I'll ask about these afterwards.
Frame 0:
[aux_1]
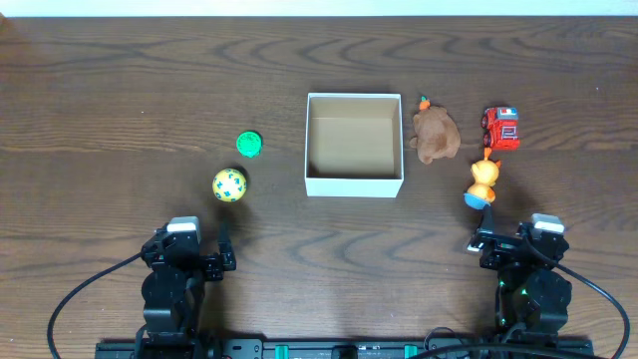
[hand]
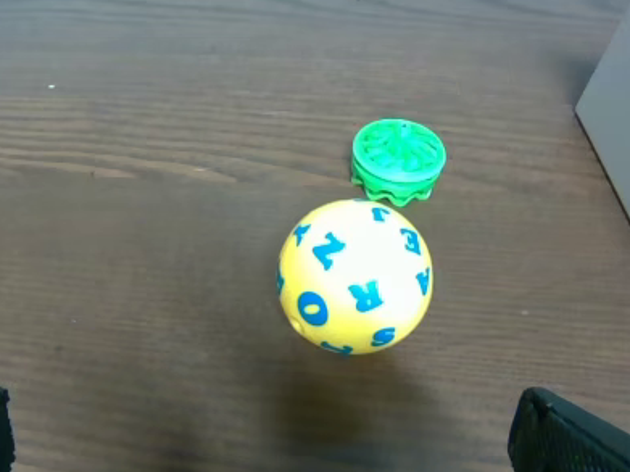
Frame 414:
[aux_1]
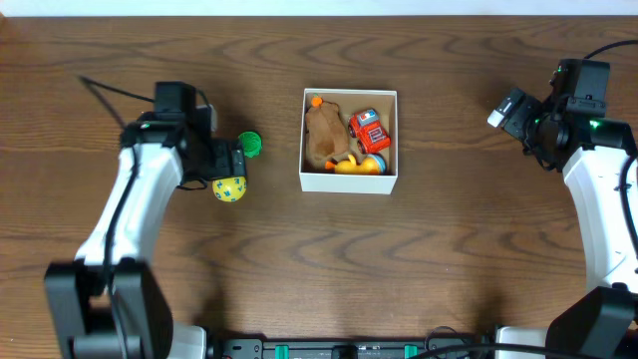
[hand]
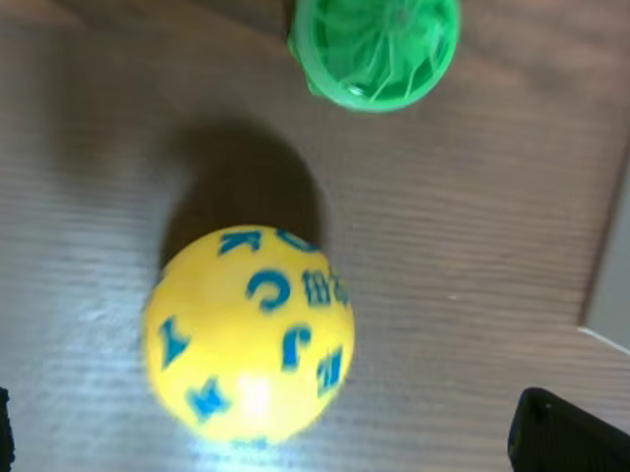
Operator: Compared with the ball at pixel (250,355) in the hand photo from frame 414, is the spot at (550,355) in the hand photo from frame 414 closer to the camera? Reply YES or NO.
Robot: NO
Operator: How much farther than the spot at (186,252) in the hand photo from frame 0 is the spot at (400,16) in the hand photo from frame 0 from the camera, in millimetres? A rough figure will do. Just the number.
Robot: 181
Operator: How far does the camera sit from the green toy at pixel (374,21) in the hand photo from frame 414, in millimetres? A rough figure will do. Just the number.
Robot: 158
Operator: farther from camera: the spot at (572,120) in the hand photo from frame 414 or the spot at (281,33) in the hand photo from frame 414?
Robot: spot at (572,120) in the hand photo from frame 414
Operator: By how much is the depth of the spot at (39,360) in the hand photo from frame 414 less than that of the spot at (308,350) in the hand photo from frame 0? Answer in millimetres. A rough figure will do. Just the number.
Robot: 61
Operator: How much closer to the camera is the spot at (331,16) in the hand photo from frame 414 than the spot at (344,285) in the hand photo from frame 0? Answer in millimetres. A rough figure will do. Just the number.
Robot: 43
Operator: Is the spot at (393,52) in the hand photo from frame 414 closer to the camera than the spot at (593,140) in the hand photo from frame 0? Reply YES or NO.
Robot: YES
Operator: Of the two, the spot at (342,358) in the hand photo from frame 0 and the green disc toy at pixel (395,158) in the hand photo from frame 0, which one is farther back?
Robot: green disc toy at pixel (395,158) in the hand photo from frame 0
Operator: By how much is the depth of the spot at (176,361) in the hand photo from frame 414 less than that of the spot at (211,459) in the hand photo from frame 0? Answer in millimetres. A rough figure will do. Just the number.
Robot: 71
